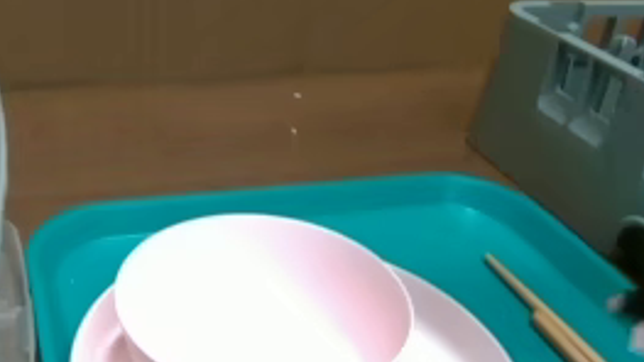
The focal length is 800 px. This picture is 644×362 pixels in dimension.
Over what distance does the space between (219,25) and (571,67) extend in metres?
0.266

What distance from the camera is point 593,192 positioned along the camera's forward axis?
0.508m

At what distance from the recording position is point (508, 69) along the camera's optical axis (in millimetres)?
569

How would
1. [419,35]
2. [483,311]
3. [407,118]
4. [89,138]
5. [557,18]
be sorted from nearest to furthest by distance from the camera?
[483,311] → [89,138] → [557,18] → [407,118] → [419,35]

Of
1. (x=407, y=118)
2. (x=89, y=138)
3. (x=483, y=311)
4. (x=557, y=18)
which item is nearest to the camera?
(x=483, y=311)

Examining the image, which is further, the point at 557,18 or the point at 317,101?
the point at 317,101

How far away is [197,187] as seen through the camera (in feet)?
1.634

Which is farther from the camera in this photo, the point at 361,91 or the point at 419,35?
the point at 419,35

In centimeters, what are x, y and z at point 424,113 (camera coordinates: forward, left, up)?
(64.9, -7.8, 5.3)

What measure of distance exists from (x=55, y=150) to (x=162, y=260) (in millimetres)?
209

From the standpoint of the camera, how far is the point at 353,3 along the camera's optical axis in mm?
678

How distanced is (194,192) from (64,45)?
18.9cm

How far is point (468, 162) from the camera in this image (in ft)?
1.913

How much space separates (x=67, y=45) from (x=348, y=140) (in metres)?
0.226

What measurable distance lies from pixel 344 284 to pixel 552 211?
0.752 feet

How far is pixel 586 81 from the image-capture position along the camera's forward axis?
515 mm

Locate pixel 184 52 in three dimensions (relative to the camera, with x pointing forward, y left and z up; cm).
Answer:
(63.4, 11.1, 10.4)

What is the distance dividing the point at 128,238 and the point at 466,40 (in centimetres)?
42.7

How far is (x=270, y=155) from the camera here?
0.551 m

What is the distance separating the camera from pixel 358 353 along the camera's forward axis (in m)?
0.341

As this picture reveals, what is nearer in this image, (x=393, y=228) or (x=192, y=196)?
(x=192, y=196)

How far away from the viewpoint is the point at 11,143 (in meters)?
0.511

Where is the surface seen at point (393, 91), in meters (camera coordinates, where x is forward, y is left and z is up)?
(0.682, -0.056, 0.074)
